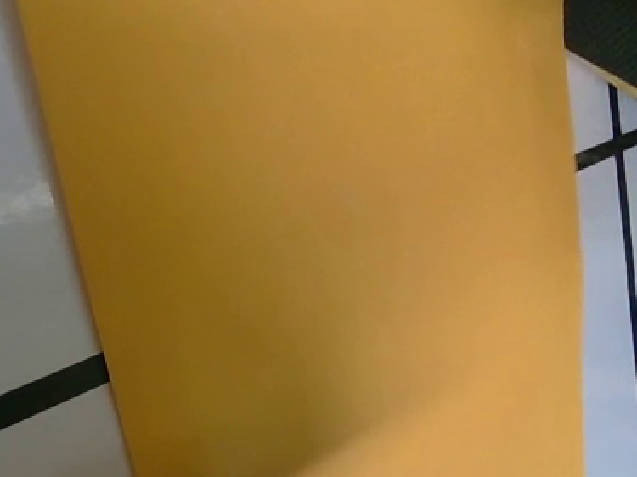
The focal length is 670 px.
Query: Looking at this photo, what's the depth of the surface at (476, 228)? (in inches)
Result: 5.1in
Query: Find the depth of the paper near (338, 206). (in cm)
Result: 10.8cm
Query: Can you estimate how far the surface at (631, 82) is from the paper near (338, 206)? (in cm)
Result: 6.6cm
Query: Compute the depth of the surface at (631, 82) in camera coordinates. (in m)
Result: 0.129m
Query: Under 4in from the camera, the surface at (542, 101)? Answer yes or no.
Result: no
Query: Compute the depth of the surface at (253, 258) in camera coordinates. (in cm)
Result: 9.9cm
